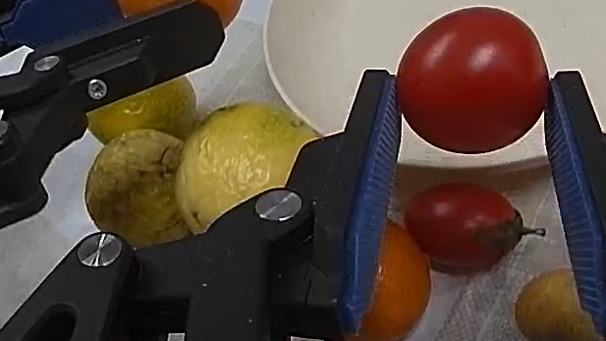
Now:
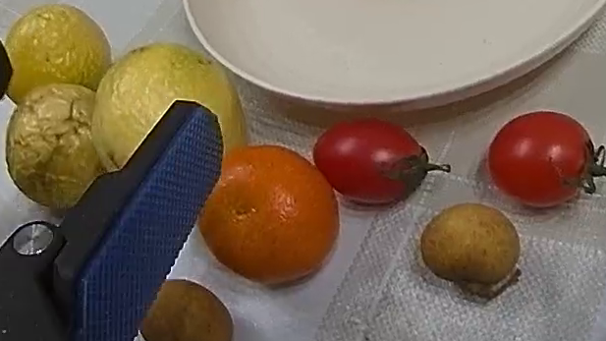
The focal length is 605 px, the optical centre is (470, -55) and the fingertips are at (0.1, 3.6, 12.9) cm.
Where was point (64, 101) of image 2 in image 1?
[156, 145]
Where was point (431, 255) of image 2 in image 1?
[525, 320]
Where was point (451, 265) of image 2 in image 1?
[545, 330]
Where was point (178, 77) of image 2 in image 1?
[268, 139]
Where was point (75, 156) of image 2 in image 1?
[153, 198]
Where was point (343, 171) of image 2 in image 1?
[434, 235]
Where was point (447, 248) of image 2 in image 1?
[542, 313]
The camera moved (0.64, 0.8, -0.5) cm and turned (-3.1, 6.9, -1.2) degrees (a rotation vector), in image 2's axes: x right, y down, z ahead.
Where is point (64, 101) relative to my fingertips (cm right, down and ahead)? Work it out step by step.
Same point in image 1: (156, 145)
Lens distortion: too large to triangulate
Depth by eye ≈ 16.8 cm
Right of the camera ≈ -13.9 cm
Down from the camera ≈ 5.4 cm
Offset = (right, down, depth) - fingertips = (-13.9, 5.4, 16.8) - (0.1, 3.6, 12.9) = (-14.0, 1.8, 3.9) cm
Between the fingers? no
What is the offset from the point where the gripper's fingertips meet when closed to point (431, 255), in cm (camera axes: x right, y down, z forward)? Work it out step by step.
Same point in image 1: (525, 320)
Lens distortion: too large to triangulate
Depth by eye ≈ 14.2 cm
Right of the camera ≈ -1.0 cm
Down from the camera ≈ 8.1 cm
Offset = (right, down, depth) - fingertips = (-1.0, 8.1, 14.2) - (0.1, 3.6, 12.9) = (-1.1, 4.5, 1.3) cm
Between the fingers? no
